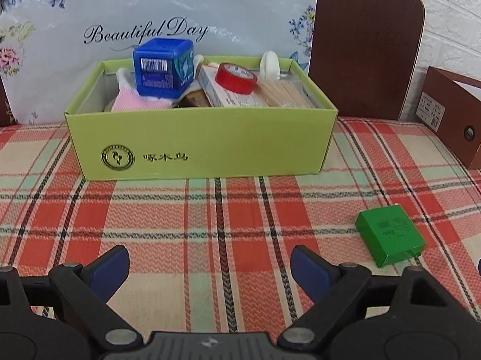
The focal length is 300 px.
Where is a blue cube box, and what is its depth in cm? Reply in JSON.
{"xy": [163, 72], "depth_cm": 30.5}
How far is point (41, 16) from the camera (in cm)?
33.3
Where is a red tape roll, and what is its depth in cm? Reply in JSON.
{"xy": [236, 78], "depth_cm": 32.1}
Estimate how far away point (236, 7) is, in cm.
35.9
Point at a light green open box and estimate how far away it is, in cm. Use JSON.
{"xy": [201, 141], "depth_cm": 30.1}
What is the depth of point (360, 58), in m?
0.412
